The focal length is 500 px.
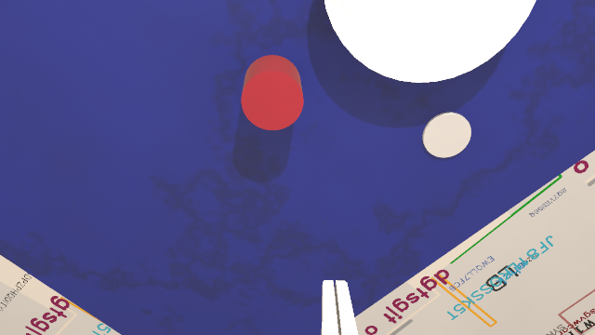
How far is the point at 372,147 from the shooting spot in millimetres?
268

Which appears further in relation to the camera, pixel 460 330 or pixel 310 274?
pixel 460 330

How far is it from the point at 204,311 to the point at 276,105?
0.155m

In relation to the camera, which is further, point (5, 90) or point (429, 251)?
point (429, 251)

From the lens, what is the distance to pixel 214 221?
11.19 inches

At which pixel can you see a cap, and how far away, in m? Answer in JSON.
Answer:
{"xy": [272, 93], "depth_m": 0.223}

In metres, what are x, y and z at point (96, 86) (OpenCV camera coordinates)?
(-0.099, -0.040, 0.246)

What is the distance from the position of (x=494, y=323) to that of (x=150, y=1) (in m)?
0.283

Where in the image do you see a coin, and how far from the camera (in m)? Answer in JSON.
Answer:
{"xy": [446, 135], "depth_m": 0.264}

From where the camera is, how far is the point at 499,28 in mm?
225

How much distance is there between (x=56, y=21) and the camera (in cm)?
23.2

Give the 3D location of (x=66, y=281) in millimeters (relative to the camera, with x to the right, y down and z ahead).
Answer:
(-137, 68, 299)

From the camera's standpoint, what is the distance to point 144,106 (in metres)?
0.252

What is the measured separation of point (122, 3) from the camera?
0.753 feet

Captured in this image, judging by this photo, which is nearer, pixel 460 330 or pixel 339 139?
pixel 339 139

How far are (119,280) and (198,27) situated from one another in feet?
0.523

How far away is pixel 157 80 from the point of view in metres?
0.246

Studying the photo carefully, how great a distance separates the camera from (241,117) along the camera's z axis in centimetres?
25.7

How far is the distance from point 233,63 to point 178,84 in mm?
29
